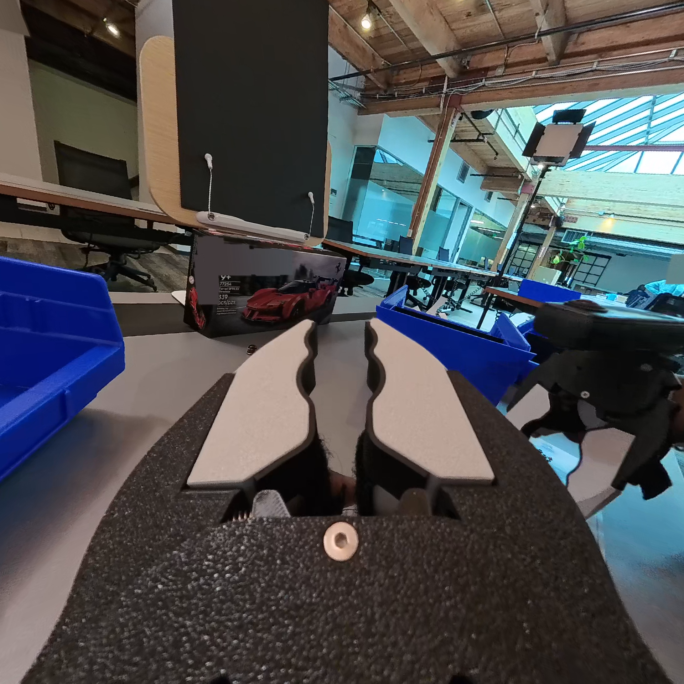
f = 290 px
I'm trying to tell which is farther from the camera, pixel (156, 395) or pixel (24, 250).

Pixel (24, 250).

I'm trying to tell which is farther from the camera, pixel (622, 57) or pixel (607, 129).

Pixel (607, 129).

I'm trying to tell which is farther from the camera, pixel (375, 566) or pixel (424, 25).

Pixel (424, 25).

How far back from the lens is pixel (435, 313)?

0.84 m.

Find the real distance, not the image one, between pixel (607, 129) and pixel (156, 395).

6.93 m.

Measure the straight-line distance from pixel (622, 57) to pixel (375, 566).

5.06 m.

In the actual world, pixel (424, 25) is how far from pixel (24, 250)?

4.91 m.

